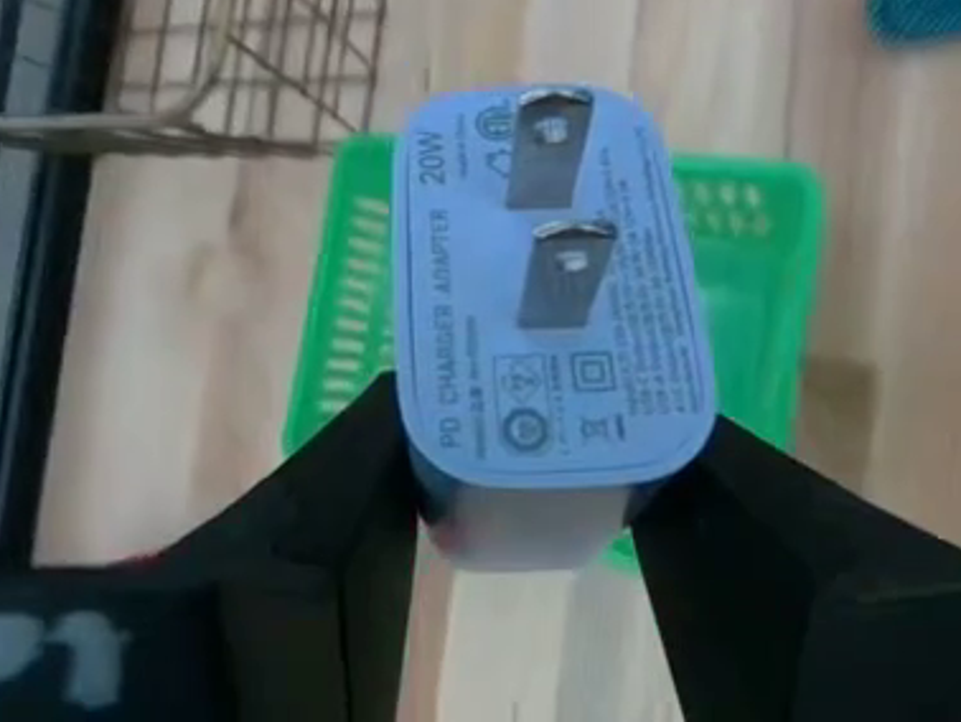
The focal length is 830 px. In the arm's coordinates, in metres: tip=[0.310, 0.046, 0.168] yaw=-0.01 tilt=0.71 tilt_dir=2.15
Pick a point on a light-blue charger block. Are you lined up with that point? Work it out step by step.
Light-blue charger block: pixel (545, 303)
Where the gripper would land if it went straight down: (531, 416)
Error right in the image ≈ 0.015 m
Error up in the image ≈ 0.008 m
Image right, in the arm's axes = (cos(yaw), sin(yaw)) = (cos(-0.01), sin(-0.01)) = (1.000, -0.010)
Image up, in the arm's axes = (-sin(yaw), cos(yaw)) = (0.010, 1.000)
Move = error right × image right + error up × image up = 0.015 × (1.000, -0.010) + 0.008 × (0.010, 1.000) = (0.015, 0.008) m
Goal = tip + move = (0.310, 0.046) + (0.015, 0.008) = (0.325, 0.054) m
Distance to move = √(0.015² + 0.008²) = 0.017 m
Lined up (within 0.02 m)? 0.017 < 0.02, so yes
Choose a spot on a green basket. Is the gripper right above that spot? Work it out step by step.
Green basket: pixel (753, 212)
Where the gripper would land if it went straight down: (531, 416)
Error right in the image ≈ 0.018 m
Error up in the image ≈ 0.065 m
Image right, in the arm's axes = (cos(yaw), sin(yaw)) = (cos(-0.01), sin(-0.01)) = (1.000, -0.010)
Image up, in the arm's axes = (-sin(yaw), cos(yaw)) = (0.010, 1.000)
Move = error right × image right + error up × image up = 0.018 × (1.000, -0.010) + 0.065 × (0.010, 1.000) = (0.019, 0.065) m
Goal = tip + move = (0.310, 0.046) + (0.019, 0.065) = (0.329, 0.111) m
Distance to move = √(0.019² + 0.065²) = 0.068 m
Lined up (within 0.02 m)? 0.068 ≥ 0.02, so no
